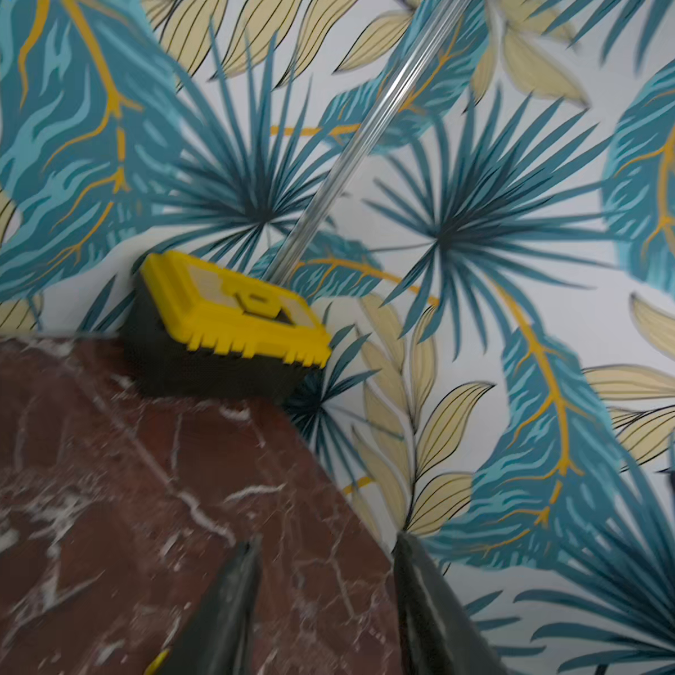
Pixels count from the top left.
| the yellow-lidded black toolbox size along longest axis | 36.1 centimeters. |
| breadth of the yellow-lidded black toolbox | 21.5 centimeters. |
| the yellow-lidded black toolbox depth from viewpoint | 56.6 centimeters. |
